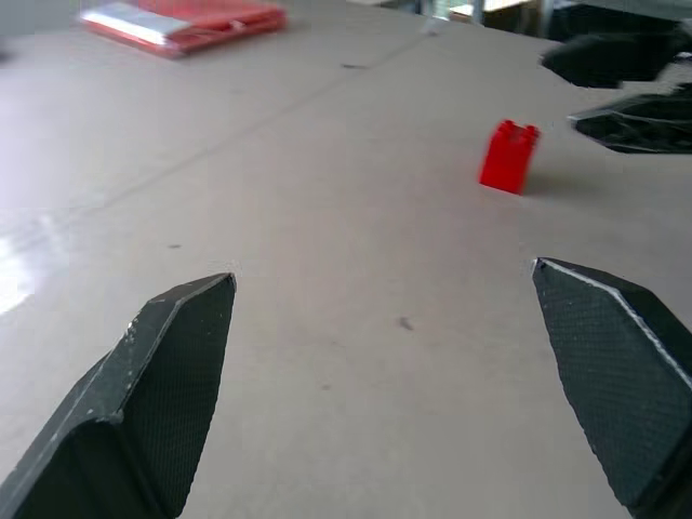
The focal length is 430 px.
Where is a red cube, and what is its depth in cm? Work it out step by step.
Pixel: (507, 156)
Edges: (499, 190), (517, 124)
Size in the image = sqrt((517 - 499)^2 + (190 - 124)^2) = 68 px
True size ≈ 4.8 cm
Distance = focal length * true size / size in the image = 430 * 4.8 / 68 = 30.4 cm
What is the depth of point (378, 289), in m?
0.238
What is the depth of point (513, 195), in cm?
31.1
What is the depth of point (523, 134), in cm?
29.5
